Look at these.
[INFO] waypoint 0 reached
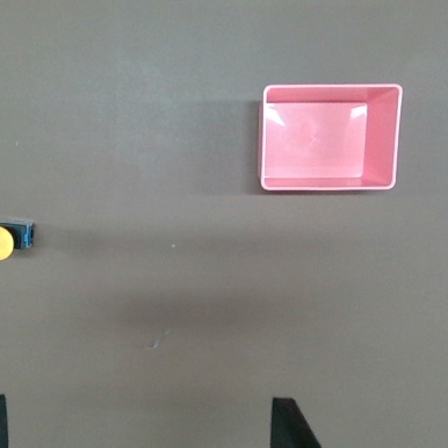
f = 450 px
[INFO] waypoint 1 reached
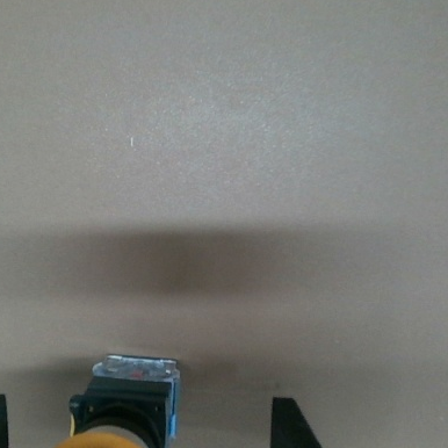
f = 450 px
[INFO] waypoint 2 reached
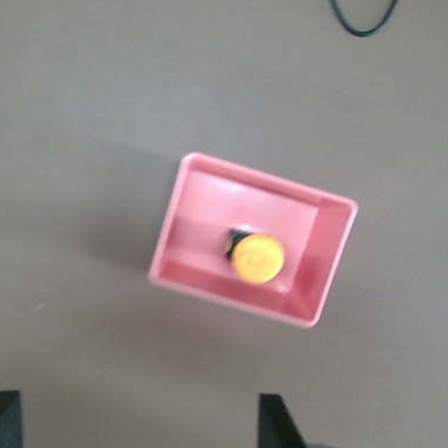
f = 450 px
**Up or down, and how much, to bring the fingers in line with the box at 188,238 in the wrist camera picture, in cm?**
up 3.5 cm

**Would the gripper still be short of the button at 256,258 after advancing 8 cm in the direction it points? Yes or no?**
yes

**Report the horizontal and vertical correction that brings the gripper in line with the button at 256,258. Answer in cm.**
right 7.7 cm; up 2.8 cm

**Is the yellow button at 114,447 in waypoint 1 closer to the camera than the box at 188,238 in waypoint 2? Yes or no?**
yes

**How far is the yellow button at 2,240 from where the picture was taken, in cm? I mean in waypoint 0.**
49.8 cm

